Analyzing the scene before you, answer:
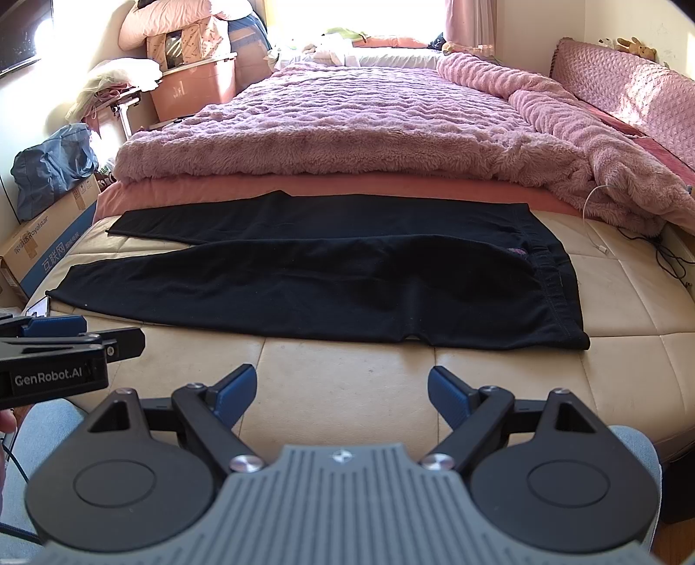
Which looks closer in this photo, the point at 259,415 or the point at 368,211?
the point at 259,415

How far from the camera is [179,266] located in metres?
0.466

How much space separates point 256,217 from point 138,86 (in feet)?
4.744

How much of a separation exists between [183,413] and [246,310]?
33.4 cm

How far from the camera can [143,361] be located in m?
0.349

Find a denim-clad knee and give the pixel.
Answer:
(634,439)

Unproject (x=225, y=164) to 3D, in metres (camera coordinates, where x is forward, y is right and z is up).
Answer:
(0.642, -0.262, 0.281)

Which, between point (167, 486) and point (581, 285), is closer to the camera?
point (167, 486)

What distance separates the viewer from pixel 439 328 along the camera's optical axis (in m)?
0.360

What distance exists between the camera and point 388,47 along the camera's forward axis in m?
1.911

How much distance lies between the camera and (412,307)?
1.227 ft

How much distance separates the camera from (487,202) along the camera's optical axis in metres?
0.571

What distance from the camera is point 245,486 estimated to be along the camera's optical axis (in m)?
0.048

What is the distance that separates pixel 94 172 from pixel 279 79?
46.19 inches

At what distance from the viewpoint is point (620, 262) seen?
43.3 cm

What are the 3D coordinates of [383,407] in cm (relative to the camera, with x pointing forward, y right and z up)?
(30.4, 3.8, -11.3)

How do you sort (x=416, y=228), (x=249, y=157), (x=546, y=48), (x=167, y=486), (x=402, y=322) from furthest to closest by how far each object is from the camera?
(x=546, y=48)
(x=249, y=157)
(x=416, y=228)
(x=402, y=322)
(x=167, y=486)

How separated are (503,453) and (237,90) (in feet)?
8.274
